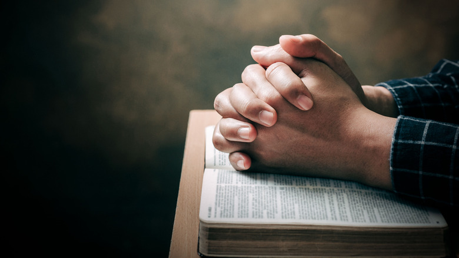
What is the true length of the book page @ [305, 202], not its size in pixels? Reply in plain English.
From one end to the other, the book page @ [305, 202] is roughly 20.0 cm.
